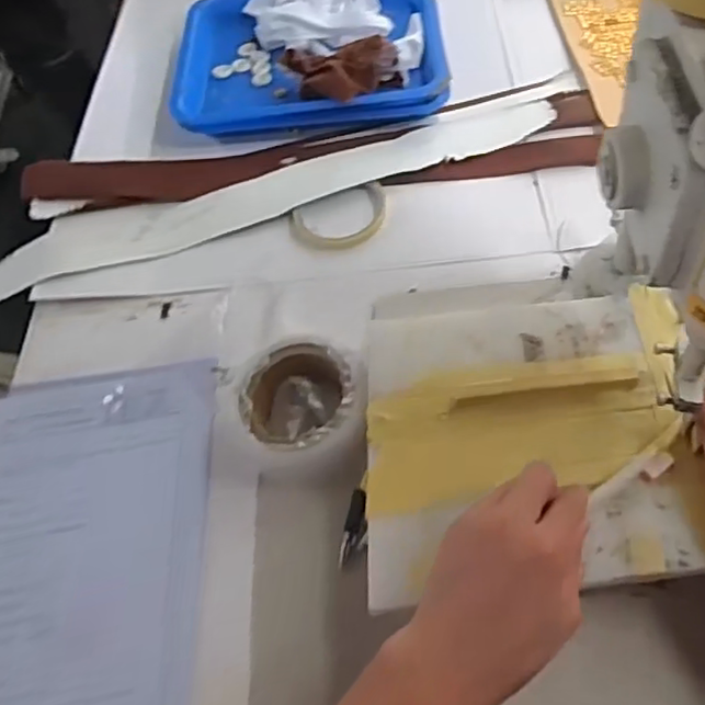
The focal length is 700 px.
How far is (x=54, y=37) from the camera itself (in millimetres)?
1293

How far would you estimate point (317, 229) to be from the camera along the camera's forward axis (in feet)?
2.160

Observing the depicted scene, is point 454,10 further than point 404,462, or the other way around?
point 454,10

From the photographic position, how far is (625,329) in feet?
1.637

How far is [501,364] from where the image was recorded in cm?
50.4

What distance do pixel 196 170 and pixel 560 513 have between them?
0.501m

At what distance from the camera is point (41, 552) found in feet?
1.856

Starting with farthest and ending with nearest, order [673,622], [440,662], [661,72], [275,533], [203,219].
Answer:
[203,219] > [275,533] > [673,622] > [440,662] > [661,72]

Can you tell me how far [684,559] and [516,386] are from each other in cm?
15.2

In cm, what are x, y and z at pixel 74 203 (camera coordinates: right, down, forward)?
(-25.2, -14.8, 70.5)

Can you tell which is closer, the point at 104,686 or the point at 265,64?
the point at 104,686

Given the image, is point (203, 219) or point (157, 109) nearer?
point (203, 219)

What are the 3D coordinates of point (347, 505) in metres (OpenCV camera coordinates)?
(0.003, 0.103, 0.531)

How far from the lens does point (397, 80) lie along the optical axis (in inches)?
27.42

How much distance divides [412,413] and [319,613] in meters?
0.139

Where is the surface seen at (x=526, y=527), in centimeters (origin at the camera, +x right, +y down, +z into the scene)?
(9.6, 9.1, 38.4)

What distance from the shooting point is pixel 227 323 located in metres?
0.615

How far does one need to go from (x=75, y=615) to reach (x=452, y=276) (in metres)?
0.360

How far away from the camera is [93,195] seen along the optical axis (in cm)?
70.4

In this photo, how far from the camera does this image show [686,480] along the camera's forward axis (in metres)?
0.447

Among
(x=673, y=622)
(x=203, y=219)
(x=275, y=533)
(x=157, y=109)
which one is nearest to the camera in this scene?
(x=673, y=622)

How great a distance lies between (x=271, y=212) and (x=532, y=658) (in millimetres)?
449

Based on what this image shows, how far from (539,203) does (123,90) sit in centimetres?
45.6
